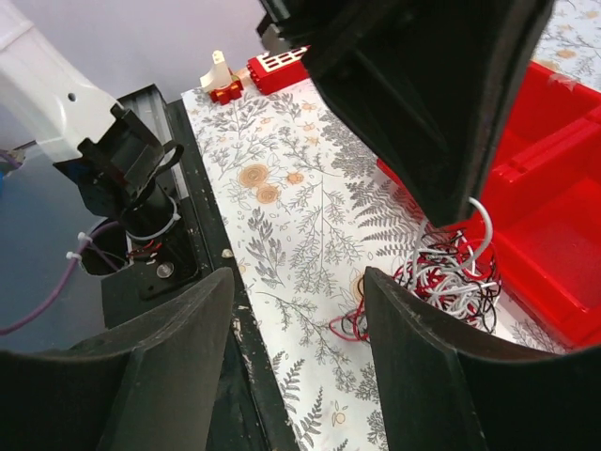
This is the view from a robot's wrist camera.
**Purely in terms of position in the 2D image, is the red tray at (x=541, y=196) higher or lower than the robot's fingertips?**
Higher.

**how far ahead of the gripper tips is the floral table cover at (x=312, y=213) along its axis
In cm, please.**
20.0 cm.

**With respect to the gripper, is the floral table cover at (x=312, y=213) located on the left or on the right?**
Right.

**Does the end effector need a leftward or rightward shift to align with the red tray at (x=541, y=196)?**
Right.

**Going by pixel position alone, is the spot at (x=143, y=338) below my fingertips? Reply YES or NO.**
YES.

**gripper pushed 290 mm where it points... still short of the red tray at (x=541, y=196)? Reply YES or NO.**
NO.

